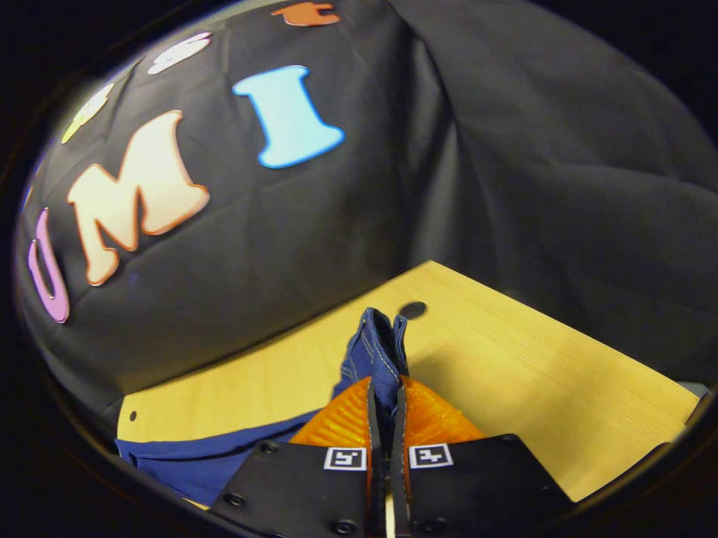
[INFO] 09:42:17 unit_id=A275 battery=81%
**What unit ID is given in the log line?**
A275

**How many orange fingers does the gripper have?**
The gripper has two orange fingers.

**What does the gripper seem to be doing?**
Picking up or folding blue fabric

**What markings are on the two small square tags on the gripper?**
They have black and white blocky patterns, like printed marker codes.

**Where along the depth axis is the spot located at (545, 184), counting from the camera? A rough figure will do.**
44 centimeters.

